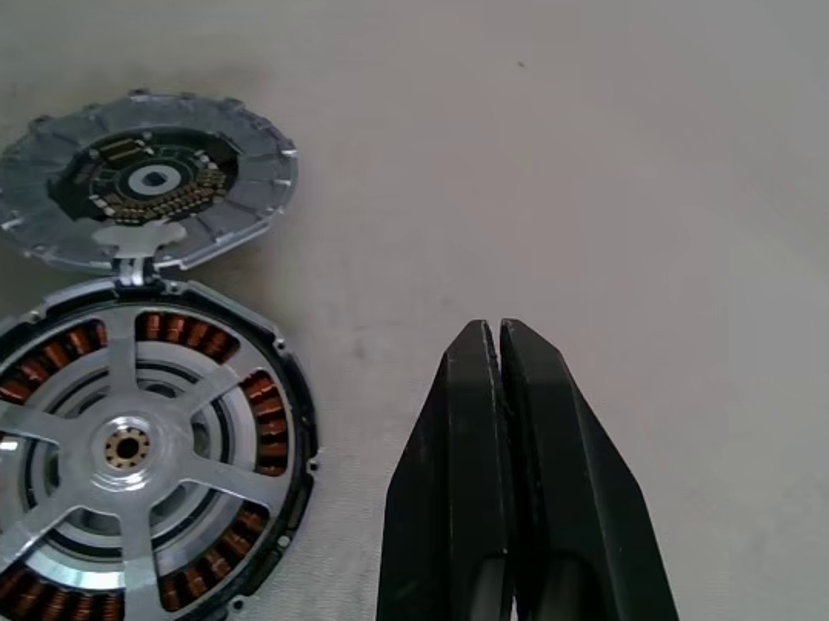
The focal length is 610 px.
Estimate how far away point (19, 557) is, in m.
0.133
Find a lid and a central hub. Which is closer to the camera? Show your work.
Lid: at (151, 182), depth ≈ 19.4 cm
Central hub: at (128, 444), depth ≈ 15.0 cm
Depths: 15.0 < 19.4
Answer: central hub
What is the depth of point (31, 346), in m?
0.153
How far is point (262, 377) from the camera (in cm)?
16.6
